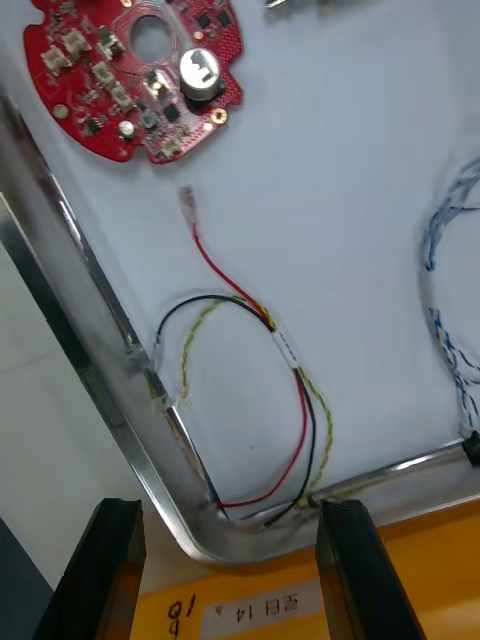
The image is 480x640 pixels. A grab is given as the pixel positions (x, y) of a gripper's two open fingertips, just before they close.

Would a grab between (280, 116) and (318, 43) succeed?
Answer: No

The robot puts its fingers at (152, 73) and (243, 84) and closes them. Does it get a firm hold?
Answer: Yes

